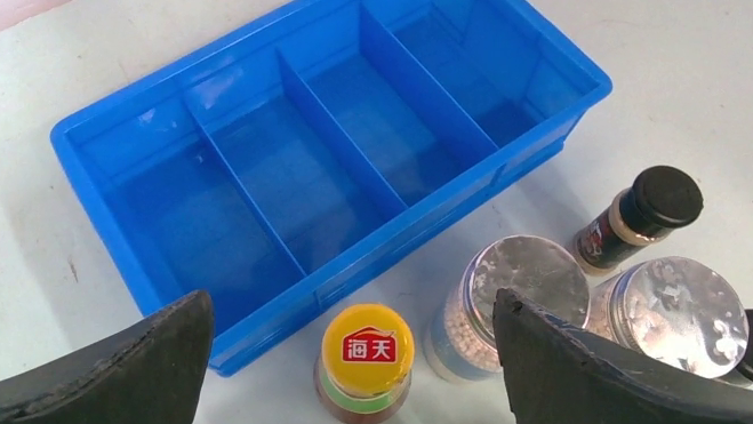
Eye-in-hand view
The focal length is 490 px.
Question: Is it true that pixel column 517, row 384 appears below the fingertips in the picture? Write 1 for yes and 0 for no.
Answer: 1.

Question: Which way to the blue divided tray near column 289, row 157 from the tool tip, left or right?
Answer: Left!

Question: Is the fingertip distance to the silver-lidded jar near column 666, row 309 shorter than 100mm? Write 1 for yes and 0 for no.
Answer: 0

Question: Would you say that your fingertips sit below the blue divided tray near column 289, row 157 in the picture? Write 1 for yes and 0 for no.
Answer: 1.

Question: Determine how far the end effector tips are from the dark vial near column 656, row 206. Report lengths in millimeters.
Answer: The gap is 228mm.

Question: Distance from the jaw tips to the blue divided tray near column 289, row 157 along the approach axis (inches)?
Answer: 9.3in forward.

